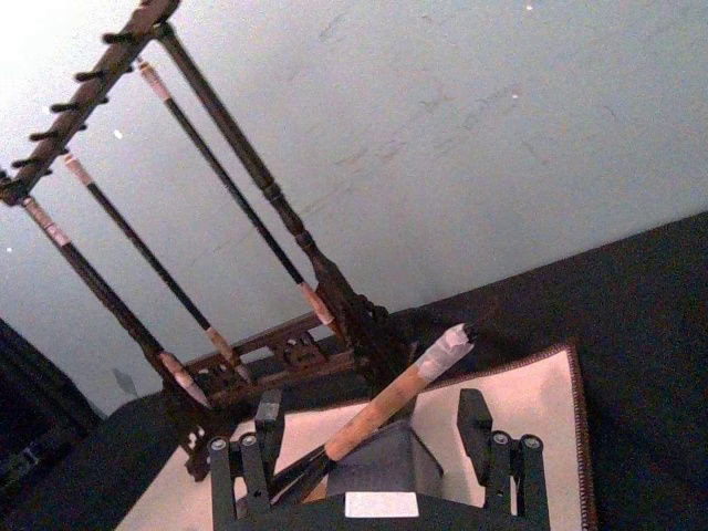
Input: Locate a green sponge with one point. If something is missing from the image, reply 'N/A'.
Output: N/A
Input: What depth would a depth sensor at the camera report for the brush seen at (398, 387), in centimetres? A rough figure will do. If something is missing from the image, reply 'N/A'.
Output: Roughly 23 centimeters
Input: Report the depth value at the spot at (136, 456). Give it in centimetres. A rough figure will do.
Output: Roughly 63 centimeters
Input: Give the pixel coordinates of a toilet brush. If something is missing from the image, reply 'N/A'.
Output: N/A
